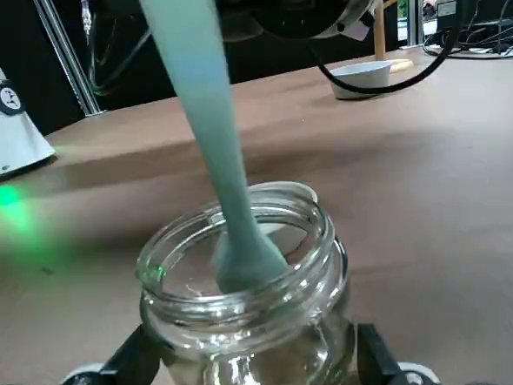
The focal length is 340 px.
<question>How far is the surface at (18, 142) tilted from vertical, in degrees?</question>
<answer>0</answer>
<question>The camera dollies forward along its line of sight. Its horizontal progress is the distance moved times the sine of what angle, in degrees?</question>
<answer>66</answer>
